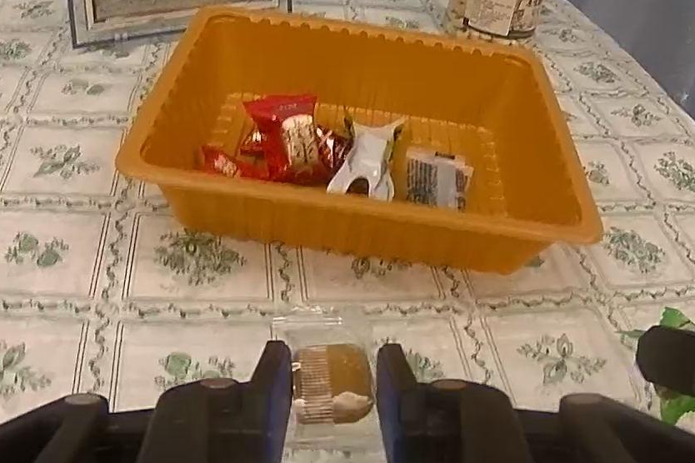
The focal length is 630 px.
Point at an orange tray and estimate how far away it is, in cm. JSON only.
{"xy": [353, 229], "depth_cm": 34.8}
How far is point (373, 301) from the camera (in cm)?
35.0
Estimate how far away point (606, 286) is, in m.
0.382
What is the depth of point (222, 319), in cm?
32.7
